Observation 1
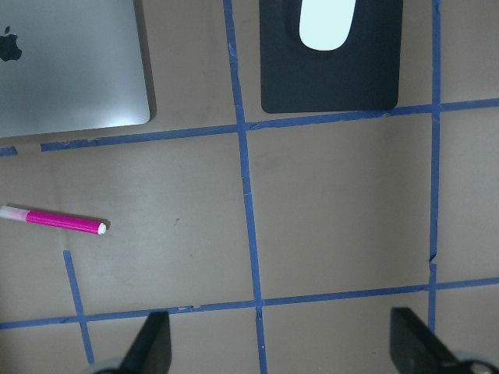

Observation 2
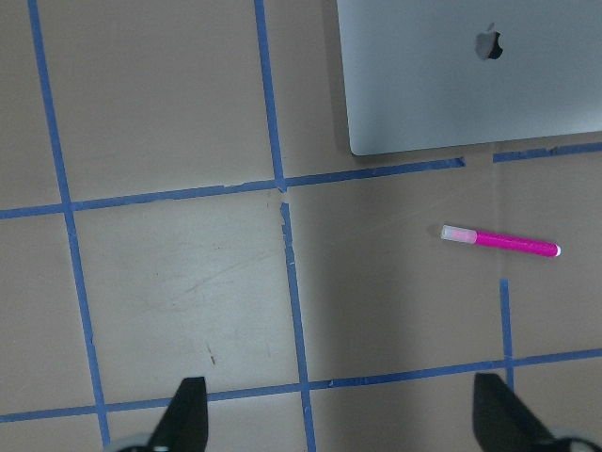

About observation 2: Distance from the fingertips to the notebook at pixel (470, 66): 414 millimeters.
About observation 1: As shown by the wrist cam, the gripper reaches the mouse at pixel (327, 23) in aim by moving up.
